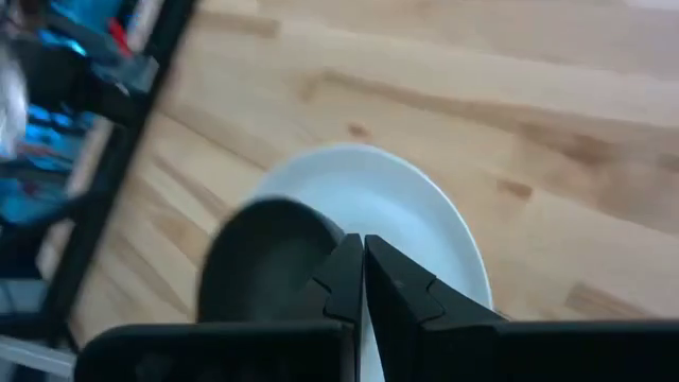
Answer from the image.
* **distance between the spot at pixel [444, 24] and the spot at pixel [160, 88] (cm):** 43.3
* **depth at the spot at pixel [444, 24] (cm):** 29.3
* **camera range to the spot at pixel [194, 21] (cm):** 51.7
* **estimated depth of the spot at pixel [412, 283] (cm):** 7.3
